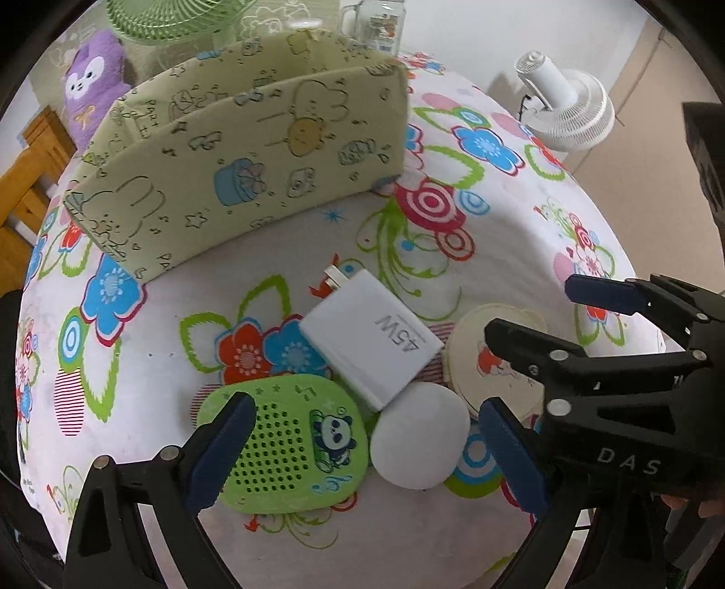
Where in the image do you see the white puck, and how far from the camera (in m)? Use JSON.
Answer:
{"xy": [418, 437], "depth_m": 0.124}

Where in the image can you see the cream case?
[489, 358]

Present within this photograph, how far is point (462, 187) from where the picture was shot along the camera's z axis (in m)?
0.203

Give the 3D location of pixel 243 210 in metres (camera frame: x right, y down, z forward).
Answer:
(-0.073, -0.063, 0.146)

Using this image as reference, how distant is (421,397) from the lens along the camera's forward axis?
0.428 feet

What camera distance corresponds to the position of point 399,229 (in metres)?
0.182

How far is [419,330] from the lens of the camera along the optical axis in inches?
5.15

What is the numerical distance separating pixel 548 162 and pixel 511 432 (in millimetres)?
328

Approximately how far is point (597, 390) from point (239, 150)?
0.586 feet

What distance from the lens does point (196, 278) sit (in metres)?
0.158

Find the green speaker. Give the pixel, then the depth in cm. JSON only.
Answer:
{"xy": [289, 446], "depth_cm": 12.4}

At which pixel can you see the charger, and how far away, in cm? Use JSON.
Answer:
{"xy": [371, 338], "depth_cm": 12.8}

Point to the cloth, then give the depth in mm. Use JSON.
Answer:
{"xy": [520, 226], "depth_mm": 196}

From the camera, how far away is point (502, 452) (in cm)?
8.2

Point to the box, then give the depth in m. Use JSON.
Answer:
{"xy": [235, 163], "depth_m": 0.113}

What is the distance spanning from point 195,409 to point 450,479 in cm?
14.8

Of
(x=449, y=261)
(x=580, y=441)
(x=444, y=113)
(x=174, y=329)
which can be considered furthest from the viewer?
(x=444, y=113)

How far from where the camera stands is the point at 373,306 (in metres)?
0.133

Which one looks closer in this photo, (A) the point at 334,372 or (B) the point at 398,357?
(B) the point at 398,357

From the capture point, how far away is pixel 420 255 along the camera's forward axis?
175 mm

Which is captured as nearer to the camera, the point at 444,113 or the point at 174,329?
the point at 174,329

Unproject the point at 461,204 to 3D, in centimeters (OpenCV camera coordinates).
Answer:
(7.5, -8.8, 19.6)

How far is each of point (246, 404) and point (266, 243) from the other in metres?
0.110
